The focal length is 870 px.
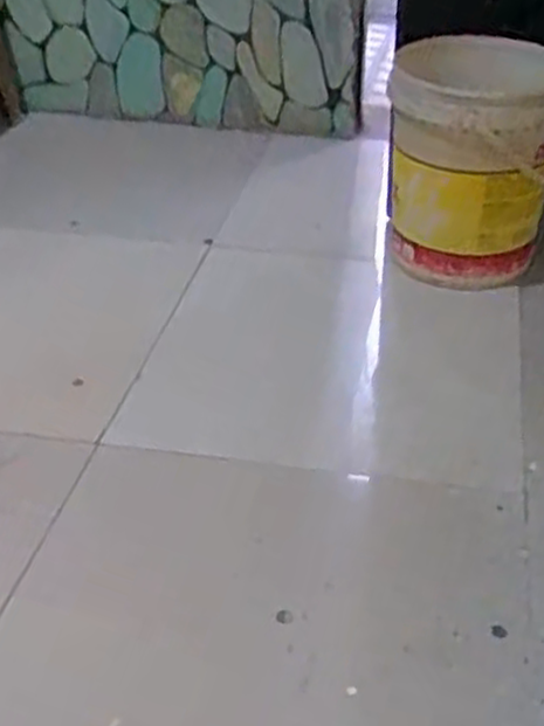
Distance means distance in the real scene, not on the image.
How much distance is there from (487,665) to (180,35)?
160.1 cm

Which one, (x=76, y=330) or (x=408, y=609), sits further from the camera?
(x=76, y=330)

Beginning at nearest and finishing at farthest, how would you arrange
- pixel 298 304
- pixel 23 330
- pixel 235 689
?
pixel 235 689, pixel 298 304, pixel 23 330

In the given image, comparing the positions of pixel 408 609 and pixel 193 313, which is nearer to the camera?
pixel 408 609

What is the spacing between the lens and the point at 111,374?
195.0 centimetres

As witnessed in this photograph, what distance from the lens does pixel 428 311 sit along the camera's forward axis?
166.5cm

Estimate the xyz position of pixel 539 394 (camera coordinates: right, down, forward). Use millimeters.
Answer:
(446, 52, 1425)

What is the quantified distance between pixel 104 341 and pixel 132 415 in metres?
0.19

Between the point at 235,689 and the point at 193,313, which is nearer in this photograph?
the point at 235,689

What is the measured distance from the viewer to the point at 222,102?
2.10m

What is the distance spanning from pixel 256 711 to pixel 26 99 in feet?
5.42

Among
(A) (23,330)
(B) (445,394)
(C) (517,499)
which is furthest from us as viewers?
(A) (23,330)

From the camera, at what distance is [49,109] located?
212.5 centimetres

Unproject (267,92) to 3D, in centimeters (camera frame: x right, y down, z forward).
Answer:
(-1.0, -64.7, 211.1)

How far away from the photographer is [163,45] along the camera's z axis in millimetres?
2039

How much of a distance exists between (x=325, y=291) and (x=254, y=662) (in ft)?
3.01

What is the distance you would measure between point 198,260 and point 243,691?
40.96 inches

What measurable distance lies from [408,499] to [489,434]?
1.213ft

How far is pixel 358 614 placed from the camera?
100.4cm

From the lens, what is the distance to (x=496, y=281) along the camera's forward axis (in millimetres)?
1642

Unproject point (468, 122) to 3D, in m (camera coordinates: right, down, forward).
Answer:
(0.318, -0.390, 1.405)

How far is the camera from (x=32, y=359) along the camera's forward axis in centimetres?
196.8

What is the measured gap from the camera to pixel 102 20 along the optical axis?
2.05 metres
